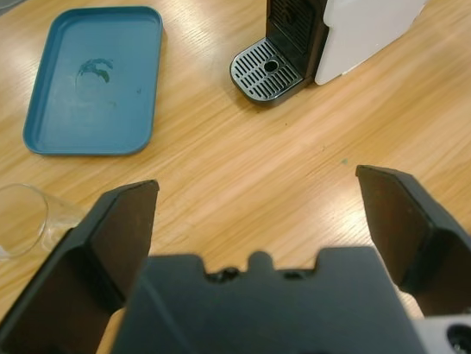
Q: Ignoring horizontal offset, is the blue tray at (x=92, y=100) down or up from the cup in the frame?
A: Up
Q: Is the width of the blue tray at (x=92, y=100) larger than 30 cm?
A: No
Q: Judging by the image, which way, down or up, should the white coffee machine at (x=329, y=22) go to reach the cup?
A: Down
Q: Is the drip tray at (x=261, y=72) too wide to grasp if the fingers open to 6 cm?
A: Yes
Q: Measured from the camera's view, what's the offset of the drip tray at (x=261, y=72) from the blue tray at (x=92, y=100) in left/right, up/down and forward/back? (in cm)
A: 23.5 cm right, 3.1 cm up, 1.5 cm back
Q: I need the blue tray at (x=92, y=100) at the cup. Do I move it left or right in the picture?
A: Left
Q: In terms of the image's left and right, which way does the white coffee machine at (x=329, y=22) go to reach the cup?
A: Left
